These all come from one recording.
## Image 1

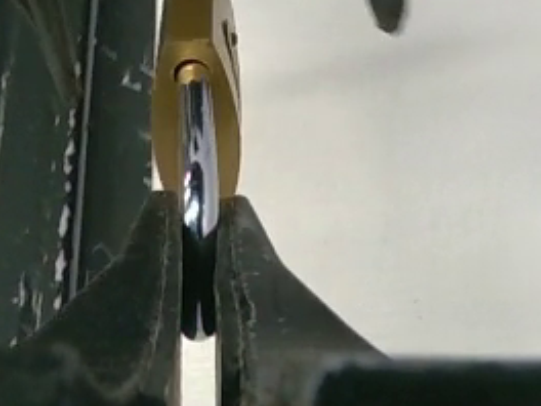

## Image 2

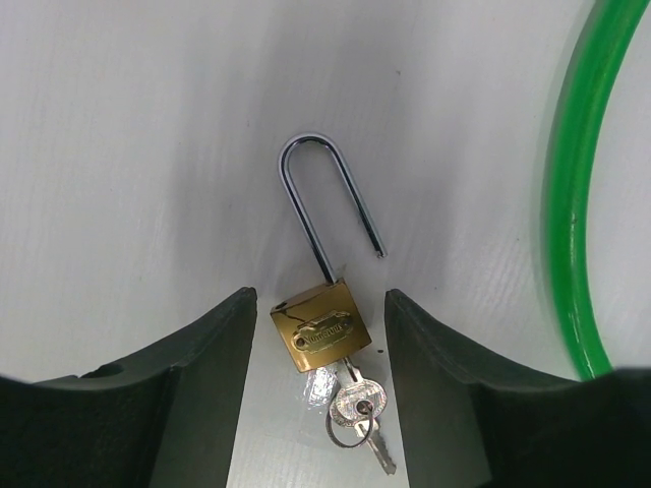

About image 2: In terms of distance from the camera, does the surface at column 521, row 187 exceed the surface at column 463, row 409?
yes
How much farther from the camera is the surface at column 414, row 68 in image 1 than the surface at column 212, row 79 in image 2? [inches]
10.9 inches
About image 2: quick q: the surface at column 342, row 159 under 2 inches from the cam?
no
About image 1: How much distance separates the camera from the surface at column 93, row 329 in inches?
3.4 inches
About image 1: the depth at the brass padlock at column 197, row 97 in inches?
5.6 inches
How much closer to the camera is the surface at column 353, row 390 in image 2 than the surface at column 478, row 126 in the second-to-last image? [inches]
9.6 inches
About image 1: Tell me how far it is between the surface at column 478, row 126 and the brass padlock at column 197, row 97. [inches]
10.9 inches
